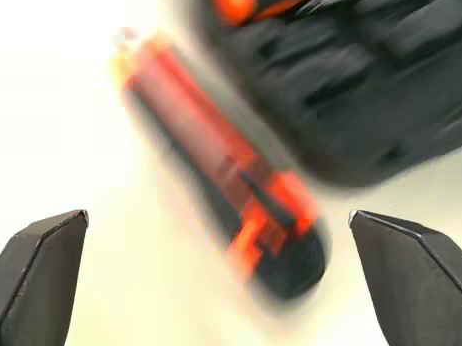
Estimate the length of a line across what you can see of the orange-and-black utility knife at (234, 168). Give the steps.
Physical size ≈ 12.2 cm
Edge pixels: (154, 38), (309, 288)
Apparent size = √((309 - 154)² + (288 - 38)²) = 294 px
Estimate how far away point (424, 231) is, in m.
0.079
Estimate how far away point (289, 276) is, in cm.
13.8
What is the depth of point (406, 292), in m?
0.079
